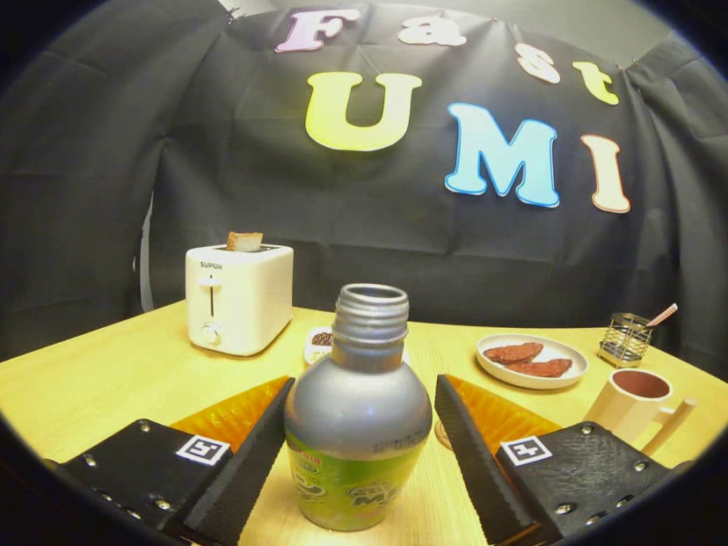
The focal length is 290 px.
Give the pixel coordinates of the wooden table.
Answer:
(90,380)

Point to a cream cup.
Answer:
(634, 404)

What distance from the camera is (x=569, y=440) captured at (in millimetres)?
62

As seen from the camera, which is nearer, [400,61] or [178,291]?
[400,61]

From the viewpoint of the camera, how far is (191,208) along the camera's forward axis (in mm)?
728

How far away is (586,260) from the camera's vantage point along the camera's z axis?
647 mm

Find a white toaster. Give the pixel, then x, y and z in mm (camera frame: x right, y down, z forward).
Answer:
(238, 297), at (-172, 39, 369)

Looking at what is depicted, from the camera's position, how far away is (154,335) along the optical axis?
39.9 centimetres

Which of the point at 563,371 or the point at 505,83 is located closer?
the point at 563,371

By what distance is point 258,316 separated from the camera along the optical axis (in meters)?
0.388

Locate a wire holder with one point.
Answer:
(623, 340)

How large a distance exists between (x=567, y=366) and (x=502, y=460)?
0.409 metres

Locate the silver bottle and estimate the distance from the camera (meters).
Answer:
(358, 415), 0.095 meters

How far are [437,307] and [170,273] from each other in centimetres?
80.2

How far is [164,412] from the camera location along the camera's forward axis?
8.35 inches

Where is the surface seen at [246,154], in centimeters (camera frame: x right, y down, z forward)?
(-33.0, -37.8, 69.4)

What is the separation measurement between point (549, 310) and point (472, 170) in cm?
48.4

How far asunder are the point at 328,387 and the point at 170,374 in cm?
32.2

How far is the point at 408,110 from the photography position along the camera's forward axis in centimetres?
64.4

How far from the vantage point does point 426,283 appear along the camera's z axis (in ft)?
2.287

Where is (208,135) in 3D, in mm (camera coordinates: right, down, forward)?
(-478, -477, 694)
